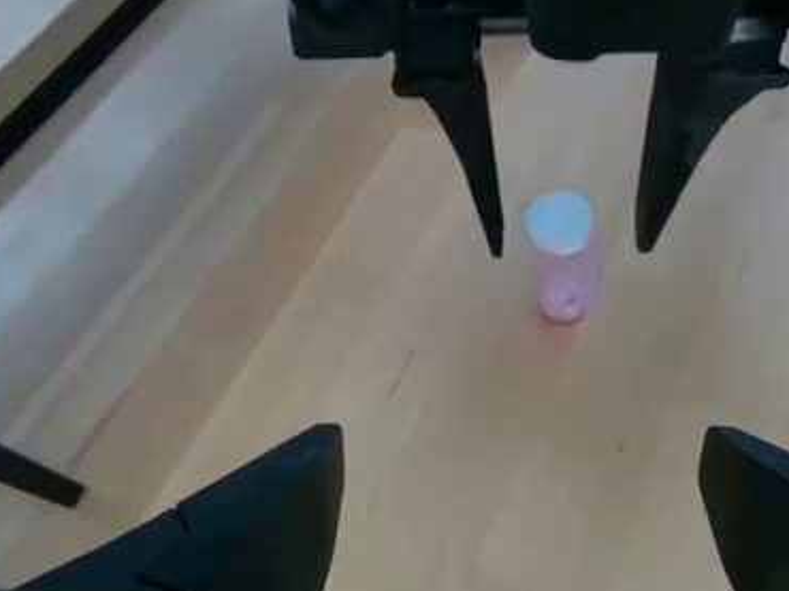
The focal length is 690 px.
**Question:** How far away does the pink bottle sit from the point where this was shot in inches? Digits only.
**Answer:** 10.6

**Question:** Estimate the pink bottle's real width, not how big it looks in the image. I need it in inches. Digits only.
**Answer:** 0.9

